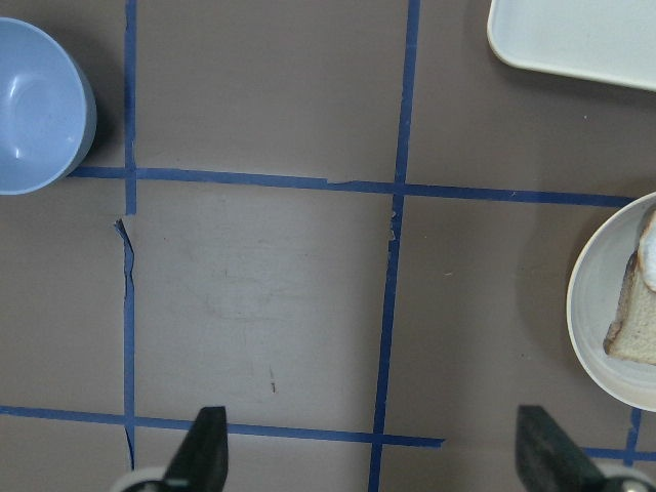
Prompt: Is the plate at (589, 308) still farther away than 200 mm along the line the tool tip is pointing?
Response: yes

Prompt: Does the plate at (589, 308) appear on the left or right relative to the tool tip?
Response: right

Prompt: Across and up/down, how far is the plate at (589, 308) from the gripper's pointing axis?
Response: 217 mm to the right and 26 mm down

